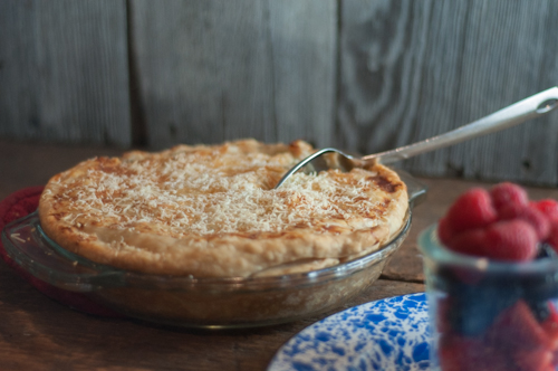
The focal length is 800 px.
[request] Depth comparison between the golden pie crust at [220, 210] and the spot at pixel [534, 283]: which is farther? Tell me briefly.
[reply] Looks like the golden pie crust at [220, 210].
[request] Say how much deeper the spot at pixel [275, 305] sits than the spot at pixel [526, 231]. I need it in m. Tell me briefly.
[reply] 0.089 m more distance.
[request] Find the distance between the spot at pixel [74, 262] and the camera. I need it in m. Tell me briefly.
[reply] Roughly 0.481 m.
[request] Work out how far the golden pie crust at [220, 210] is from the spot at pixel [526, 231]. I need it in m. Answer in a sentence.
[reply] It's about 0.211 m.
